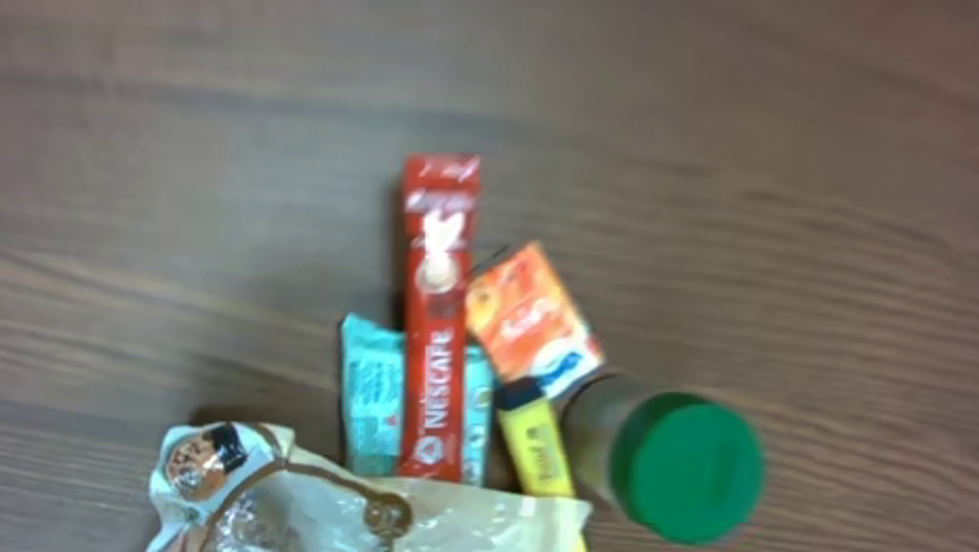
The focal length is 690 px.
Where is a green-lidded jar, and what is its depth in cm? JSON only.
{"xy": [662, 445], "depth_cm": 29.7}
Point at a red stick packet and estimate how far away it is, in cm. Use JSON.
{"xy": [441, 186], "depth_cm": 30.4}
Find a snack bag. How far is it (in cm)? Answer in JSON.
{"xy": [531, 329], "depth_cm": 34.3}
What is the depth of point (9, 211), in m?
0.316
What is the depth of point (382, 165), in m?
0.344
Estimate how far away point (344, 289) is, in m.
0.348
